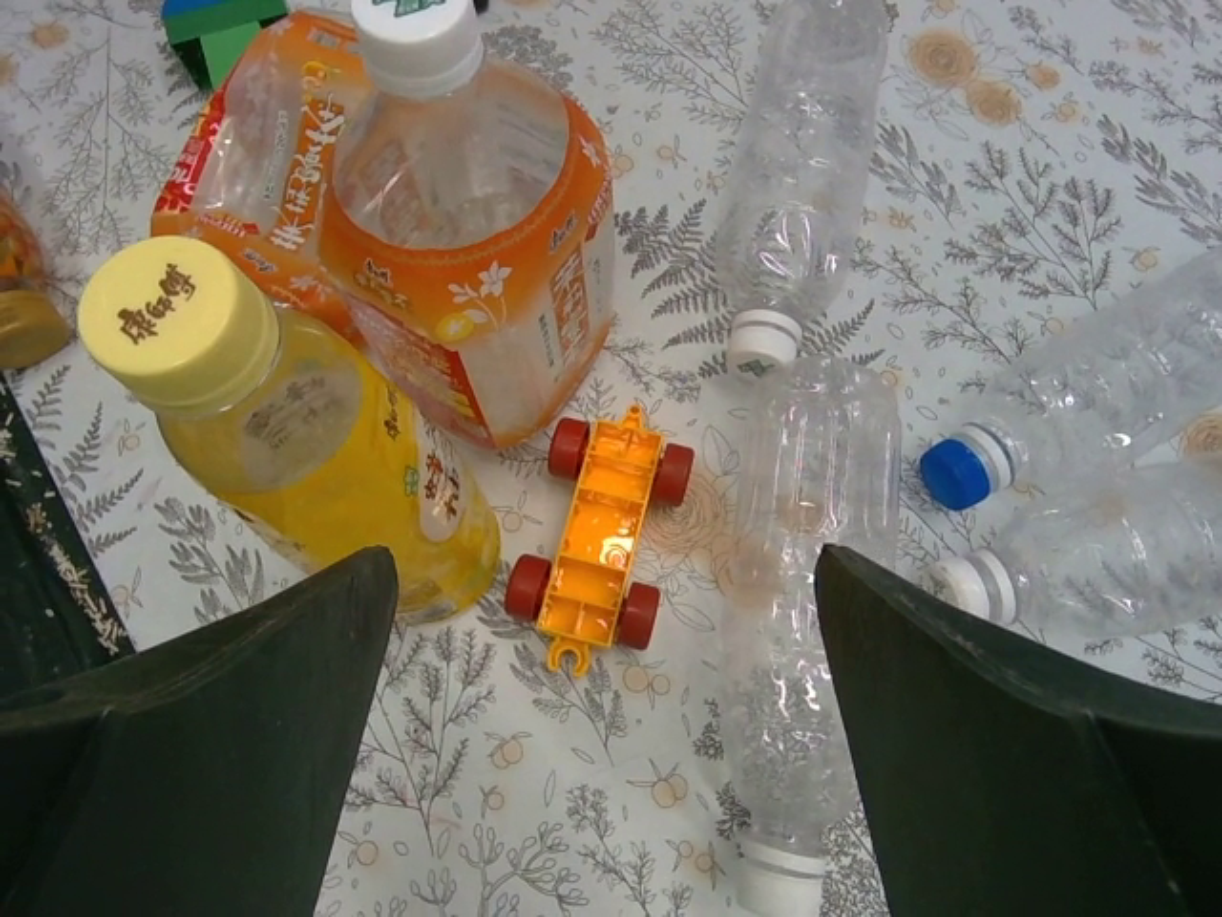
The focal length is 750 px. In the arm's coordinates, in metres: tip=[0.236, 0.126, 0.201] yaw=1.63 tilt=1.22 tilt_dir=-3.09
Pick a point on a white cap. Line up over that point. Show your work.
White cap: pixel (422, 46)
Going straight down, the gripper lands at: (601, 658)
Gap right in the picture ≈ -0.044 m
Gap up in the picture ≈ 0.121 m
Picture right, in the arm's axes = (cos(yaw), sin(yaw)) = (cos(1.63), sin(1.63)) = (-0.059, 0.998)
Picture up, in the arm's axes = (-sin(yaw), cos(yaw)) = (-0.998, -0.059)
Move = gap right × picture right + gap up × picture up = -0.044 × (-0.059, 0.998) + 0.121 × (-0.998, -0.059) = (-0.118, -0.051) m
Goal = tip + move = (0.236, 0.126) + (-0.118, -0.051) = (0.118, 0.075) m
Distance to move = √((-0.118)² + (-0.051)²) = 0.129 m
Lined up before moving (within 0.02 m)? 0.129 ≥ 0.02, so no
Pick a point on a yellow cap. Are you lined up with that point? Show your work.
Yellow cap: pixel (172, 319)
Going straight down, the gripper lands at: (601, 658)
Gap right in the picture ≈ -0.077 m
Gap up in the picture ≈ 0.037 m
Picture right, in the arm's axes = (cos(yaw), sin(yaw)) = (cos(1.63), sin(1.63)) = (-0.059, 0.998)
Picture up, in the arm's axes = (-sin(yaw), cos(yaw)) = (-0.998, -0.059)
Move = gap right × picture right + gap up × picture up = -0.077 × (-0.059, 0.998) + 0.037 × (-0.998, -0.059) = (-0.032, -0.079) m
Goal = tip + move = (0.236, 0.126) + (-0.032, -0.079) = (0.204, 0.047) m
Distance to move = √((-0.032)² + (-0.079)²) = 0.085 m
Lined up (within 0.02 m)? 0.085 ≥ 0.02, so no
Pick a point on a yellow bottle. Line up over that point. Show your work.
Yellow bottle: pixel (277, 415)
Going straight down, the gripper lands at: (601, 658)
Gap right in the picture ≈ -0.067 m
Gap up in the picture ≈ 0.029 m
Picture right, in the arm's axes = (cos(yaw), sin(yaw)) = (cos(1.63), sin(1.63)) = (-0.059, 0.998)
Picture up, in the arm's axes = (-sin(yaw), cos(yaw)) = (-0.998, -0.059)
Move = gap right × picture right + gap up × picture up = -0.067 × (-0.059, 0.998) + 0.029 × (-0.998, -0.059) = (-0.025, -0.069) m
Goal = tip + move = (0.236, 0.126) + (-0.025, -0.069) = (0.211, 0.057) m
Distance to move = √((-0.025)² + (-0.069)²) = 0.073 m
Lined up before moving (within 0.02 m)? 0.073 ≥ 0.02, so no
